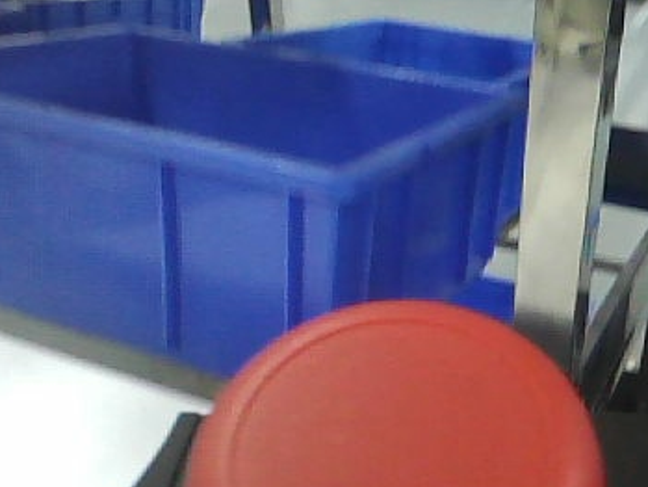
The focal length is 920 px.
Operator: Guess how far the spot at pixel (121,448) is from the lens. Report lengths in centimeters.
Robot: 55.5 cm.
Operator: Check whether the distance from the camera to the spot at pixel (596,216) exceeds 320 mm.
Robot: Yes.
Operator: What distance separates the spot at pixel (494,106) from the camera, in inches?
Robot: 29.1 in.
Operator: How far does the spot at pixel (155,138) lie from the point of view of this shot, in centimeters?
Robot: 61.1 cm.
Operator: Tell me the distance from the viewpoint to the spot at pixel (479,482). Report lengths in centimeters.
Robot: 8.4 cm.
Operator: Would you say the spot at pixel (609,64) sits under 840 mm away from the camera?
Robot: Yes.
